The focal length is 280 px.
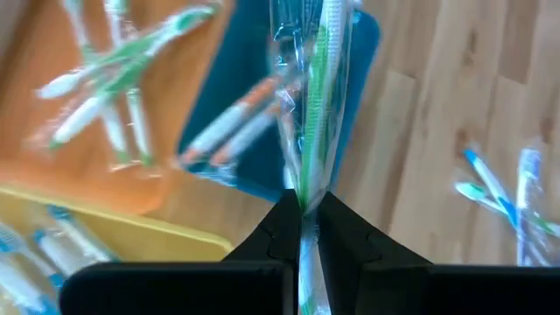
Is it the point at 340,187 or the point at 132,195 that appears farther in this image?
the point at 340,187

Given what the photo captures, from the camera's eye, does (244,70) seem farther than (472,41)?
No

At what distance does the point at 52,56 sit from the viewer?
26.3 centimetres

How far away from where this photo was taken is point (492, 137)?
0.334 metres

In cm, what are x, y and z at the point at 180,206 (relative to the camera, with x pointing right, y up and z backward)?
(-9.8, -4.5, -27.4)

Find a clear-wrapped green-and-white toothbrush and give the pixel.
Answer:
(312, 104)

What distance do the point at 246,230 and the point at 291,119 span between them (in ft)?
0.390

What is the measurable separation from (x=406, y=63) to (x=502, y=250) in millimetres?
243

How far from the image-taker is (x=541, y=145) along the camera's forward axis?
13.51 inches

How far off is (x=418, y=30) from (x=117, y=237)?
393mm

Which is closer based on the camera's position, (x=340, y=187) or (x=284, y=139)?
(x=284, y=139)

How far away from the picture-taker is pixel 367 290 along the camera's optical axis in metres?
0.054

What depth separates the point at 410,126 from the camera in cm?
32.0

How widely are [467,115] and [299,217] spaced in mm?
336

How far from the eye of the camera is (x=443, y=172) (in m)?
0.320

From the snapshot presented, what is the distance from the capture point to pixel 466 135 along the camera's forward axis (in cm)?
32.9

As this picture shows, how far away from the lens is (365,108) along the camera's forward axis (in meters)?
0.314

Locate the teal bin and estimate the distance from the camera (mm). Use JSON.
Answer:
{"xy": [254, 131], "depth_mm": 229}

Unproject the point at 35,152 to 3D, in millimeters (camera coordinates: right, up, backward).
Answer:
(-219, 6, -248)
